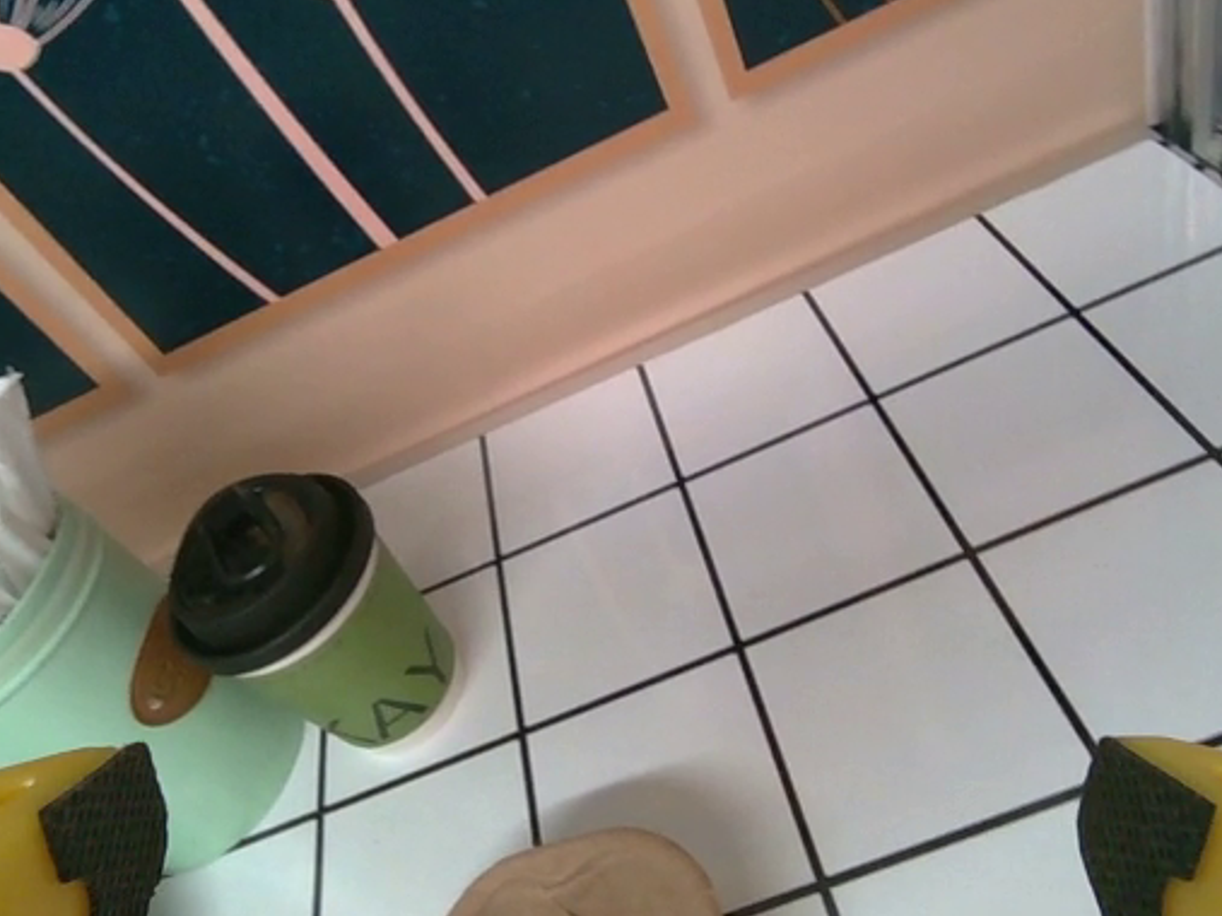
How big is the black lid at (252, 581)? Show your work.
Real span ≈ 8.3 cm
Opposite edges: (197, 656), (330, 478)
Apparent span = √((330 − 197)² + (656 − 478)²) = 222 px
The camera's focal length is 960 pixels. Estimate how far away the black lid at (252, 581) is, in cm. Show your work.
Depth = focal length × real span ÷ apparent span = 960 × 8.3 ÷ 222 = 35.9 cm
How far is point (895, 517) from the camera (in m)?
0.405
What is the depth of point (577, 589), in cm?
44.8
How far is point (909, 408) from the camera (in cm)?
44.1
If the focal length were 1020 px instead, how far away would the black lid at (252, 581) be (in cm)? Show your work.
Depth = focal length × real span ÷ apparent span = 1020 × 8.3 ÷ 222 = 38.1 cm
